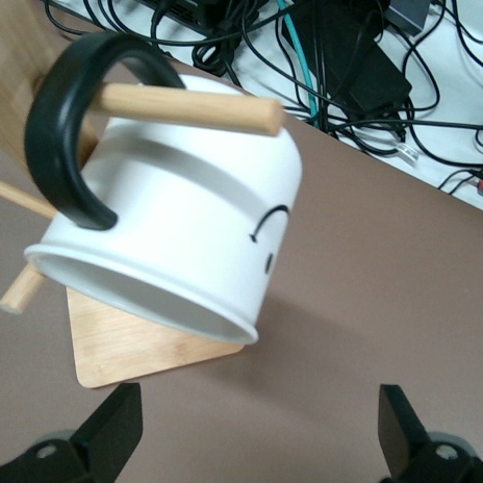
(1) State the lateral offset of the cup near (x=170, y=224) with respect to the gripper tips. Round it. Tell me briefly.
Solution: About 3 cm to the left, I think.
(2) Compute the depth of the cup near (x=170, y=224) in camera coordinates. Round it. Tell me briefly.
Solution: Around 13 cm.
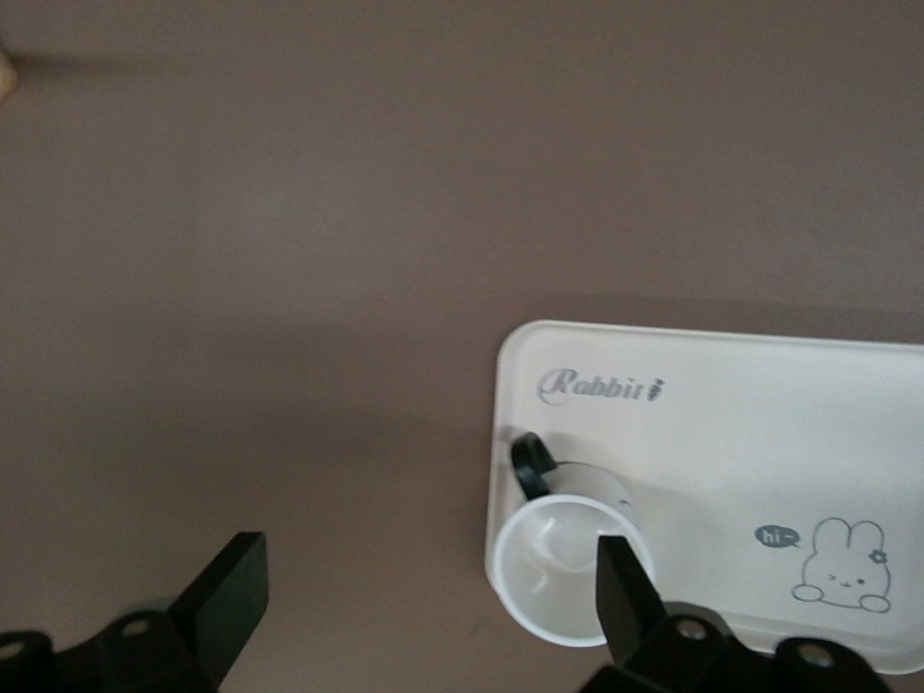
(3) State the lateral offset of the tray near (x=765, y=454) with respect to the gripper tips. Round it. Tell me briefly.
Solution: About 21 cm to the right, I think.
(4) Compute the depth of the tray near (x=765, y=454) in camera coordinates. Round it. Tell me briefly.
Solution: Around 38 cm.
